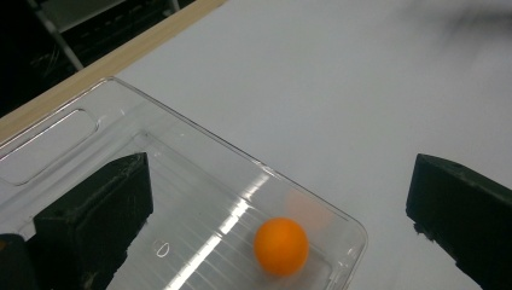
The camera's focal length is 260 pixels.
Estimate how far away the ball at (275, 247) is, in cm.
18.3
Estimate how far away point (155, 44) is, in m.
0.449
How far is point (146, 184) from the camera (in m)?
0.082
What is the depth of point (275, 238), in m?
0.180
